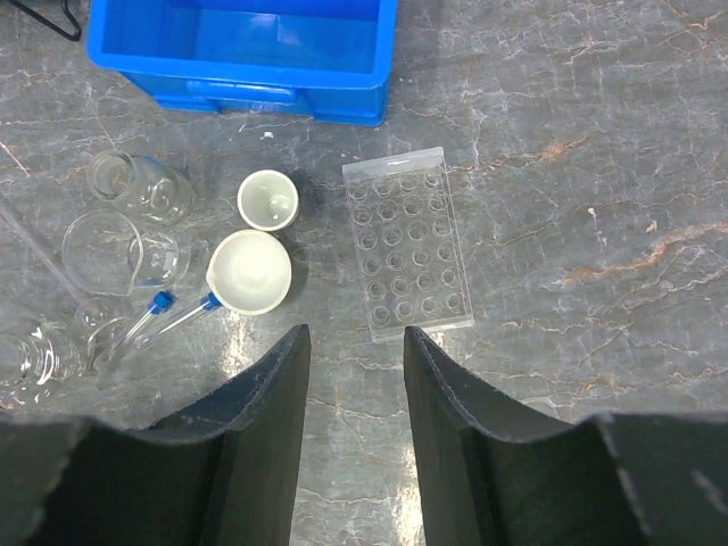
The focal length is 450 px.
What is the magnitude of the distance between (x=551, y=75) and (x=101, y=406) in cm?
45.7

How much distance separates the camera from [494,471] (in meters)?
0.051

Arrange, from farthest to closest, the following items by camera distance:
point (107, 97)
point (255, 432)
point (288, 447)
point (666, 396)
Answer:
point (107, 97), point (666, 396), point (288, 447), point (255, 432)

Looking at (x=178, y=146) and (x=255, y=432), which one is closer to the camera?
(x=255, y=432)

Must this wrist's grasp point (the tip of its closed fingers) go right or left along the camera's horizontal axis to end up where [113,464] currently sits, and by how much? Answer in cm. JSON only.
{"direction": "left", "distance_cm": 1.9}

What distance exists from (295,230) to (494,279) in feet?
0.539

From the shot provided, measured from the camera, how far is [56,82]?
0.377m

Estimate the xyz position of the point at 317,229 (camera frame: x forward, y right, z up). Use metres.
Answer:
(0.361, -0.035, 0.036)

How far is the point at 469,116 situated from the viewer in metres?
0.356

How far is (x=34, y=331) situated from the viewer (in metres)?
0.373

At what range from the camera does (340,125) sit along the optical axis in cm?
36.2

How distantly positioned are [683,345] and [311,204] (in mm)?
313

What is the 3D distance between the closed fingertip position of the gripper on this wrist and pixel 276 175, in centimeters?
20.9

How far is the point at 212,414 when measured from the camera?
77 mm

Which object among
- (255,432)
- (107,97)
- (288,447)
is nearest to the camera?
(255,432)

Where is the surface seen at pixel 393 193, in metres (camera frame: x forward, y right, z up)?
(0.357, 0.025, 0.064)

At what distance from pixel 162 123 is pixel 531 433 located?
391 mm

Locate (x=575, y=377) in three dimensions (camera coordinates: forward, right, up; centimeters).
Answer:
(34.7, 16.7, -8.1)

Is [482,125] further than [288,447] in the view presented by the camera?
Yes

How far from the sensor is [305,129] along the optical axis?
36.4 cm

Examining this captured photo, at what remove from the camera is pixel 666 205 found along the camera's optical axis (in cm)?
34.6

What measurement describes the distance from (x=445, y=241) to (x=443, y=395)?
0.276m

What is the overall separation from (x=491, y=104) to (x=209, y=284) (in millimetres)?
265

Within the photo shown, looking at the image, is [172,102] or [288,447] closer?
[288,447]

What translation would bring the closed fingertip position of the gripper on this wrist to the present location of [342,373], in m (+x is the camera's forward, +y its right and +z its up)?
(0.208, -0.013, -0.059)

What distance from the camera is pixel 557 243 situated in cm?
35.0

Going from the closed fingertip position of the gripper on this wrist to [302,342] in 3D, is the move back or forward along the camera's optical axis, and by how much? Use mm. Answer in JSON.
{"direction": "back", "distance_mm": 22}
